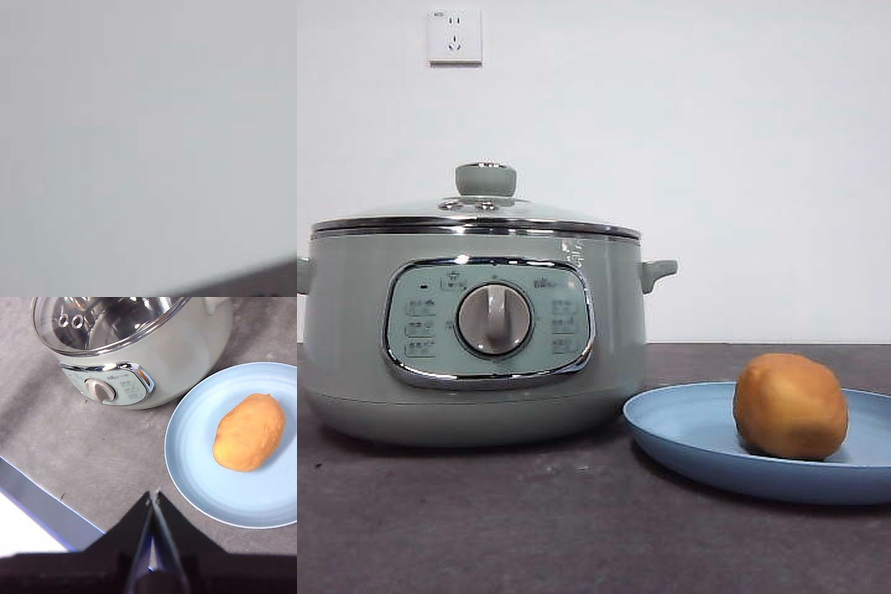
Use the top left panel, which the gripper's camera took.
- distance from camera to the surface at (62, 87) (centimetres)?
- 77.2 cm.
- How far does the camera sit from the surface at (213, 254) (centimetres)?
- 83.5 cm.
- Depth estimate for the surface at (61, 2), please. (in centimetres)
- 74.9 cm.
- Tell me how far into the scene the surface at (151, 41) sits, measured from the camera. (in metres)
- 0.757 m.
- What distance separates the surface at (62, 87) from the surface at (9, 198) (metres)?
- 0.148 m.
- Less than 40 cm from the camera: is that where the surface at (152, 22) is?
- No.
